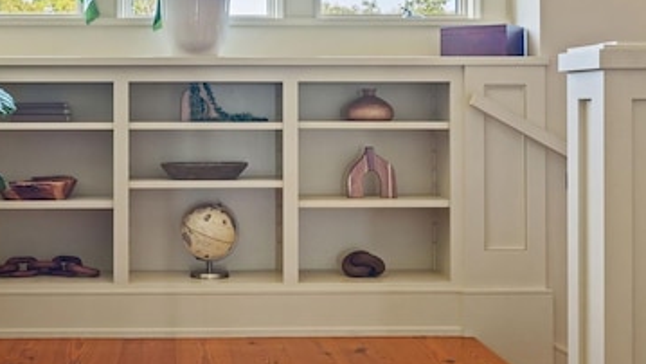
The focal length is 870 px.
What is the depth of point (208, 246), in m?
3.545
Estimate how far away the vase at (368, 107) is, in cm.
360.0
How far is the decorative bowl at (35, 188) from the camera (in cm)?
347.7
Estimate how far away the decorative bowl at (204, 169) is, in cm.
351.8
